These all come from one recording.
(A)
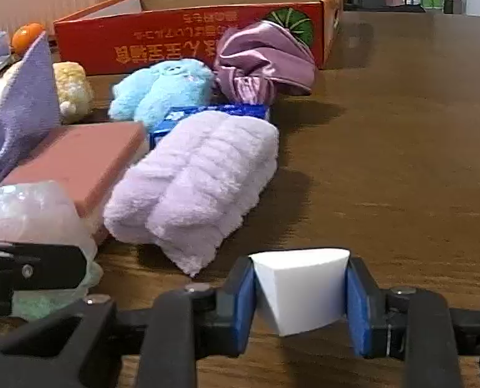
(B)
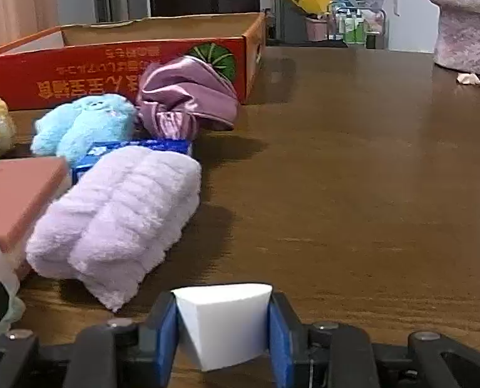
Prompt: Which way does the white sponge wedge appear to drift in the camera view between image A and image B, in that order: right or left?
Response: left

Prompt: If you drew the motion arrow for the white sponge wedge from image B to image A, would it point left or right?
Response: right

